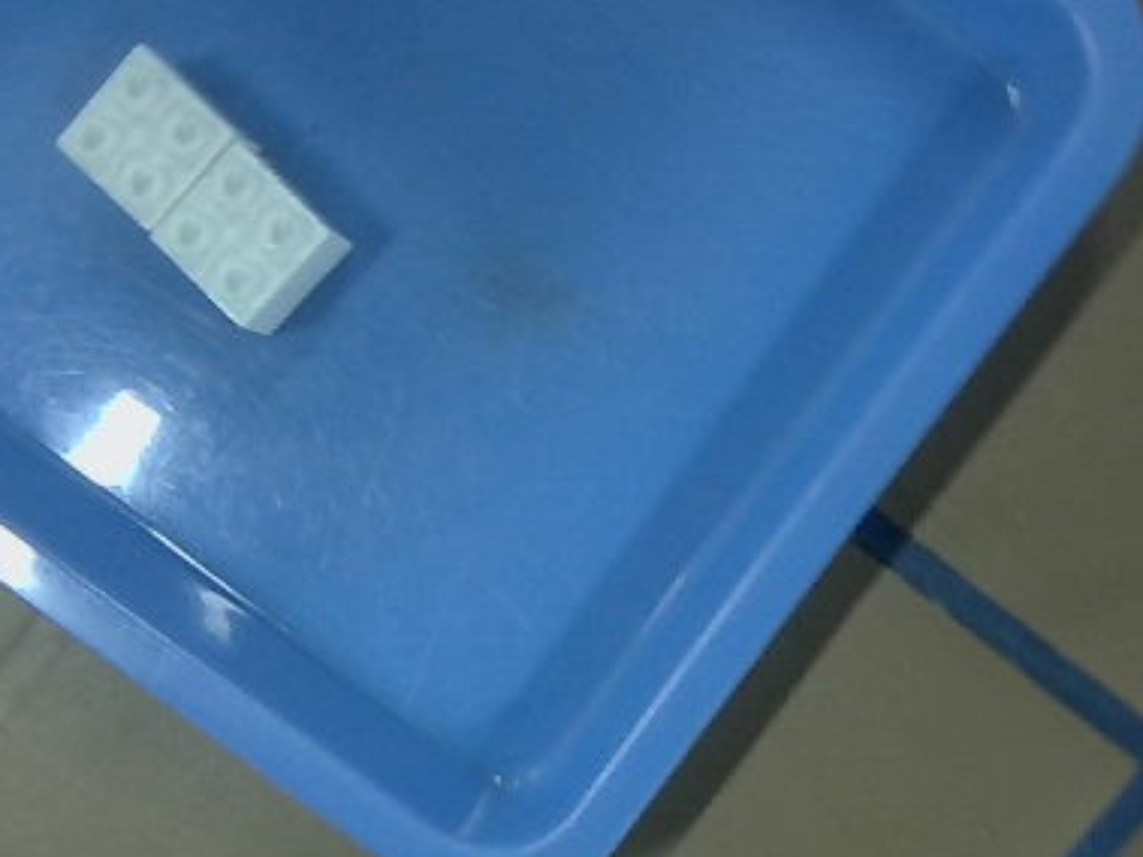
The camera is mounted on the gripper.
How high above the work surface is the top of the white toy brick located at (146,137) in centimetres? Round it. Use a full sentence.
The top of the white toy brick located at (146,137) is 2 cm above the work surface.
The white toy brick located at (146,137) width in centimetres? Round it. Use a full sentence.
The true width of the white toy brick located at (146,137) is 3 cm.
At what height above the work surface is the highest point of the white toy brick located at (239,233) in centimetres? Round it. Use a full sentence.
The top of the white toy brick located at (239,233) is 2 cm above the work surface.
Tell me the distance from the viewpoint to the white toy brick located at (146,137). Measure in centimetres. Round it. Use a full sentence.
The distance from the camera to the white toy brick located at (146,137) is 34 cm.
